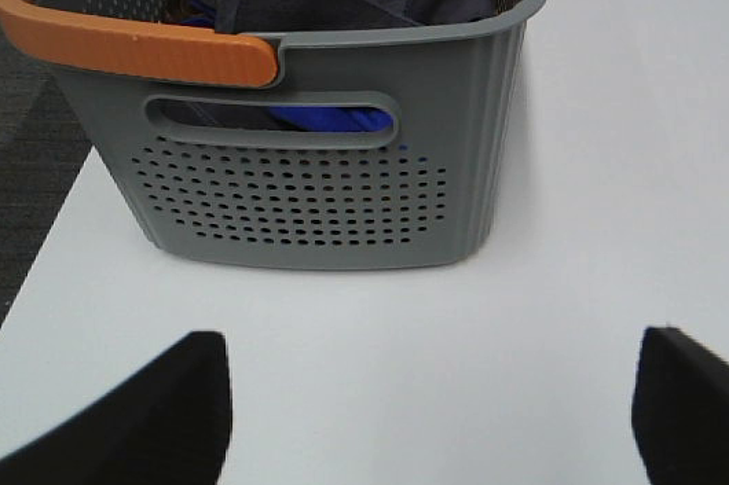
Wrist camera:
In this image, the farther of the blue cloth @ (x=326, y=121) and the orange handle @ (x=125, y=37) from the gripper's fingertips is the blue cloth.
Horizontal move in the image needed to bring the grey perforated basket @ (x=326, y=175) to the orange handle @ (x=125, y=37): left.
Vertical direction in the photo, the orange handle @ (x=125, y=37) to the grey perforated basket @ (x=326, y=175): down.
